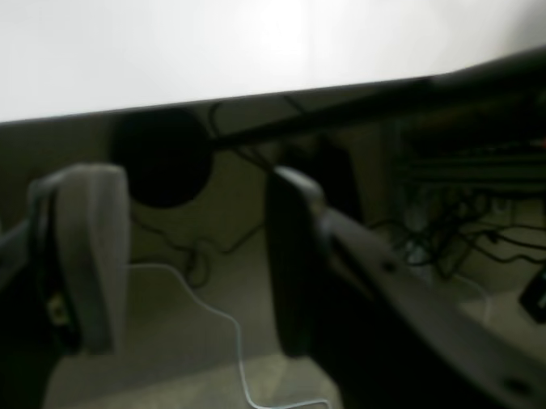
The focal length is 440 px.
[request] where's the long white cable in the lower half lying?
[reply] on the floor
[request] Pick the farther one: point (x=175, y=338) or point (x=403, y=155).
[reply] point (x=403, y=155)
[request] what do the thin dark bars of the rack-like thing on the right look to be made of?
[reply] They look like they're made of metal.
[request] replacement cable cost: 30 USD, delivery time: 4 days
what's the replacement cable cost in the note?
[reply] The replacement cable costs 30 USD.
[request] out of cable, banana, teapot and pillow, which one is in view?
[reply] cable
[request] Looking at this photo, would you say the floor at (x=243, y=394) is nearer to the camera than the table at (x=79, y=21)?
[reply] no
